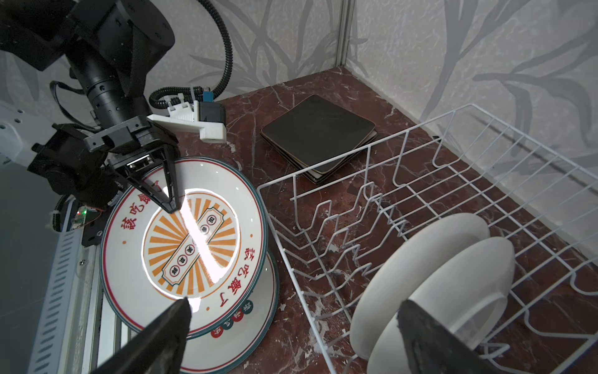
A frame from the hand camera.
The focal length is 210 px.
Q1. The spot at x=438, y=266 — depth in centimetres?
A1. 18.6

Q2. is the spot at x=368, y=114 further away than 91 cm from cam
A2. no

Q3. what depth is the spot at x=165, y=96 at
Use centimetres.
A3. 27.5

